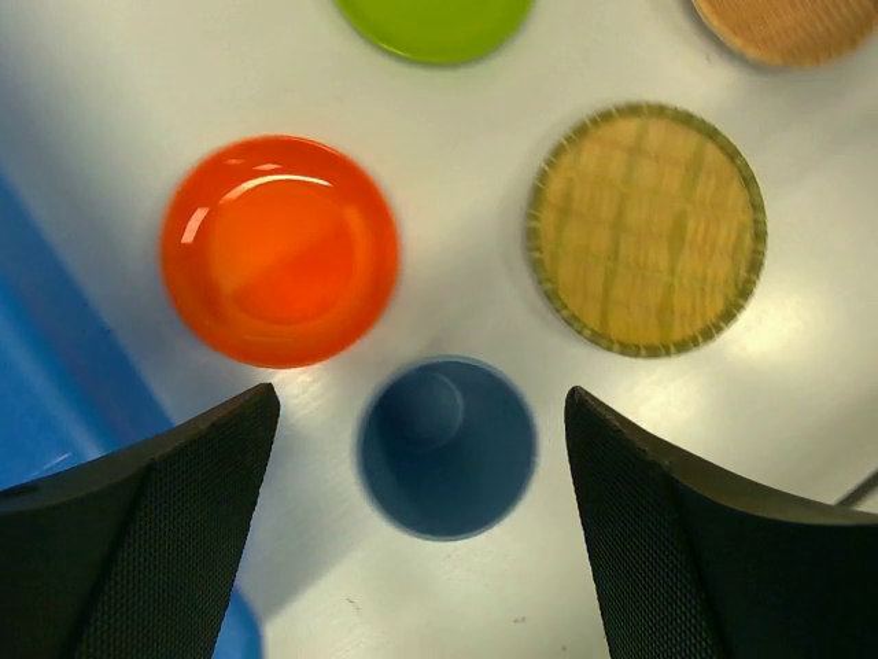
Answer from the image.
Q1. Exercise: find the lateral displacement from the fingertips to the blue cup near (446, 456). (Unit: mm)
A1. 10 mm to the right

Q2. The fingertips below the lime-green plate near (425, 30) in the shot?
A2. yes

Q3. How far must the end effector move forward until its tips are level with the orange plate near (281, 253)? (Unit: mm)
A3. 185 mm

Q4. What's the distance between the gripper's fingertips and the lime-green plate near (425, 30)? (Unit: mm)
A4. 312 mm

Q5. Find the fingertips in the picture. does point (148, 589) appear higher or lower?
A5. lower

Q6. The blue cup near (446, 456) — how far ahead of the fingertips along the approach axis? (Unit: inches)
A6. 3.2 in

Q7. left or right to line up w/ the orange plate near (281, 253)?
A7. left

